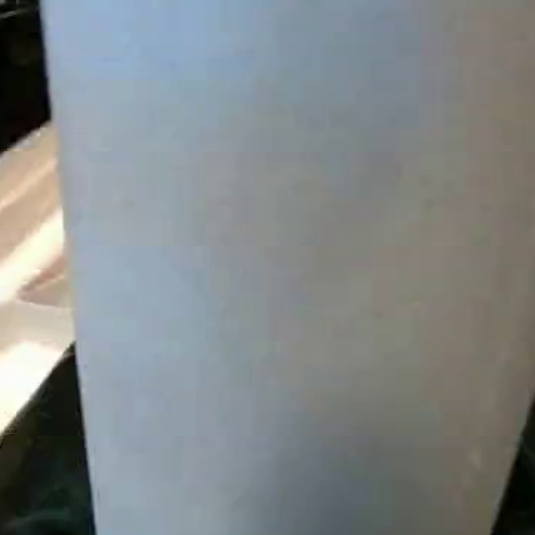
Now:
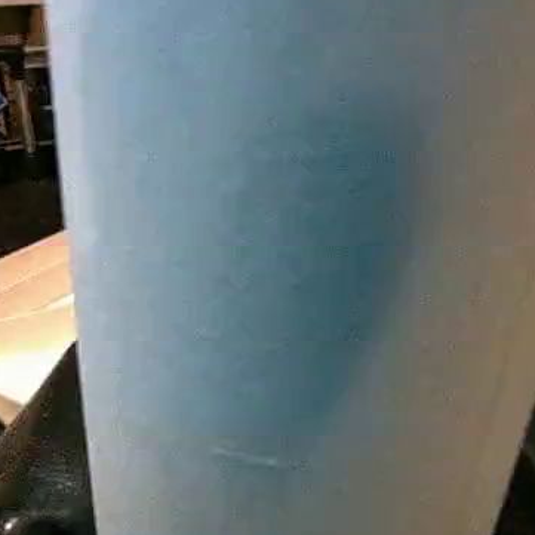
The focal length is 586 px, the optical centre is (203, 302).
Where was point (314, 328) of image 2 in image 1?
out of view
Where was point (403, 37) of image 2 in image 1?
out of view
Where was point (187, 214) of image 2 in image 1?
out of view
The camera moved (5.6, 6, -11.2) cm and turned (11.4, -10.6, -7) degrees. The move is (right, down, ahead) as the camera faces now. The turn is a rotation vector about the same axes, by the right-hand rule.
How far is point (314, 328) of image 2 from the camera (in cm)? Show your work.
Same point in image 1: out of view, so can't triangulate
Depth by eye ~ 4.9 cm
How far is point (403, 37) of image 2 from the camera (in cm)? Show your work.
Same point in image 1: out of view, so can't triangulate
Depth by eye ~ 3.9 cm
